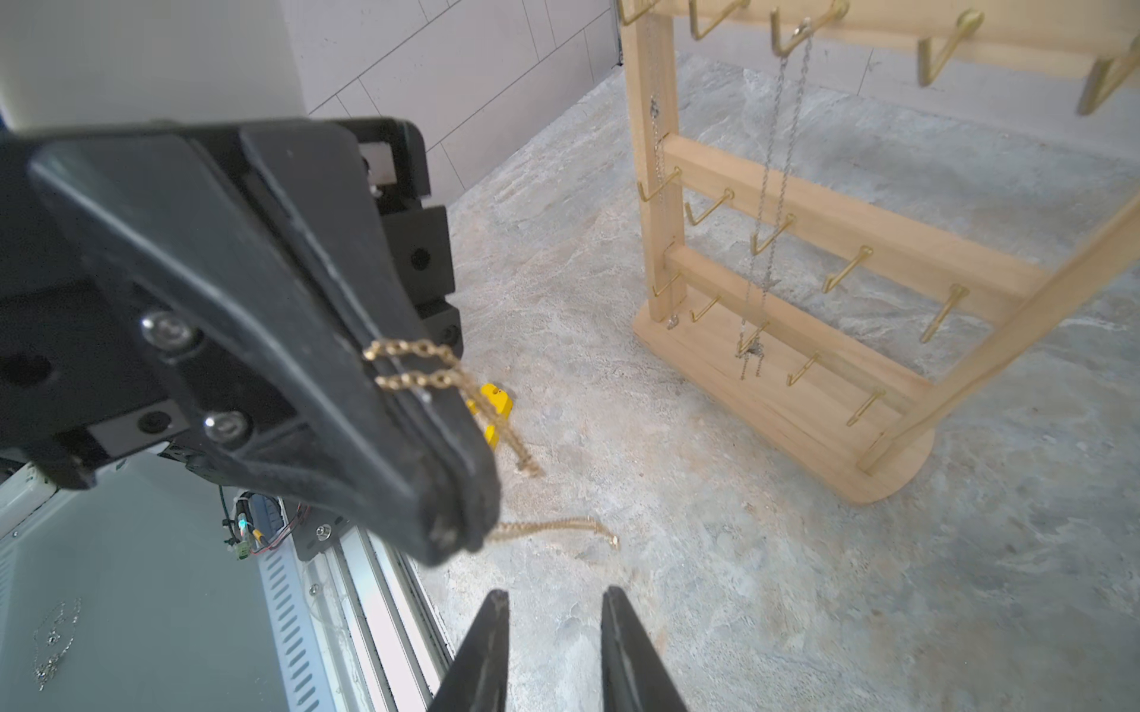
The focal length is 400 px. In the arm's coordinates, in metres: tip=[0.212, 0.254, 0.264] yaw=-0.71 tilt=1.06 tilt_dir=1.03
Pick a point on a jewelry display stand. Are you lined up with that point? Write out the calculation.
Jewelry display stand: at (832, 204)
Spot straight below the gripper: (554, 605)
Offset right in the picture: about 0.132 m
Offset up in the picture: about 0.175 m
Picture right, in the arm's axes = (cos(yaw), sin(yaw)) = (cos(-0.71), sin(-0.71)) = (0.758, -0.652)
Picture up, in the arm's axes = (-sin(yaw), cos(yaw)) = (0.652, 0.758)
Move = offset right * picture right + offset up * picture up = 0.132 * (0.758, -0.652) + 0.175 * (0.652, 0.758) = (0.214, 0.047) m
New position = tip + move = (0.212, 0.254) + (0.214, 0.047) = (0.426, 0.301) m
Length of the move = sqrt(0.214^2 + 0.047^2) = 0.219 m
Lined up (within 0.02 m)? 0.219 >= 0.02, so no
